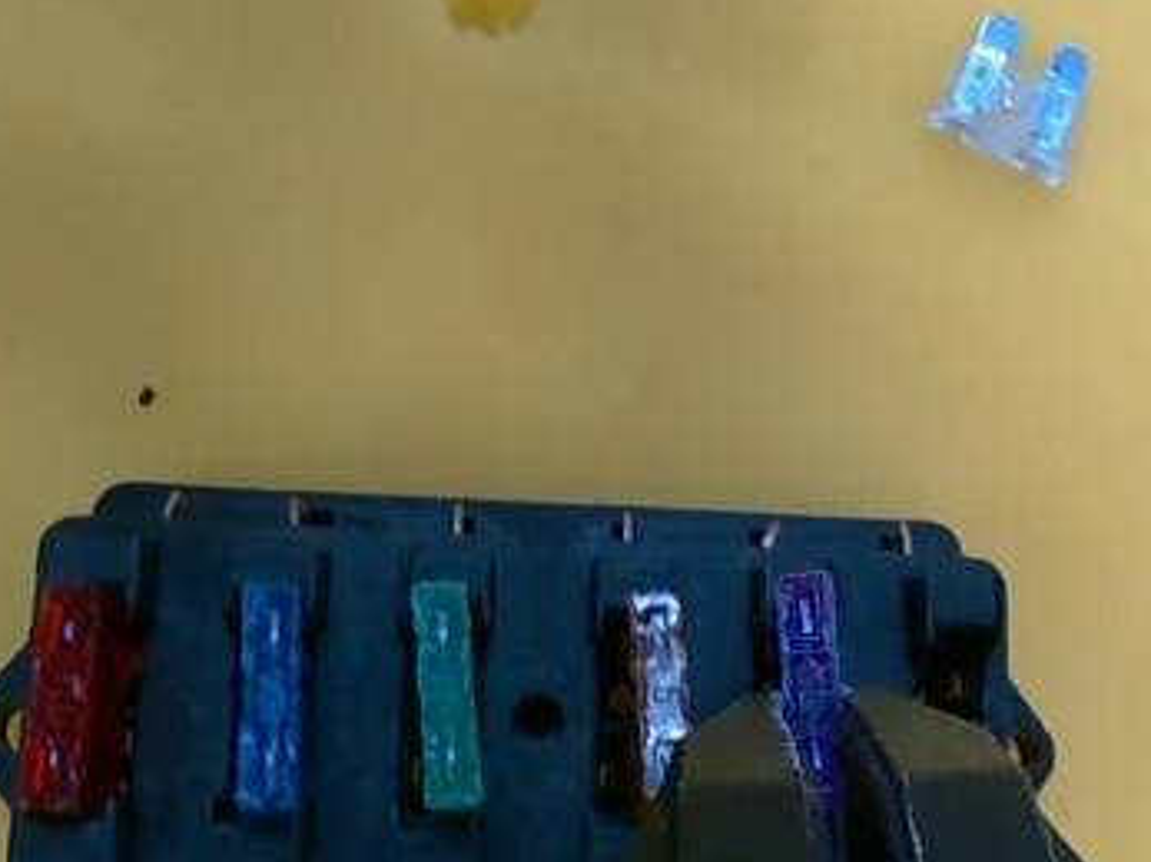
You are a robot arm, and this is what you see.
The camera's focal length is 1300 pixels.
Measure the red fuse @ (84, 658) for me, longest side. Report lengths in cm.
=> ~1.9 cm
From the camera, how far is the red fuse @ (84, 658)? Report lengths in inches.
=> ~4.2 in
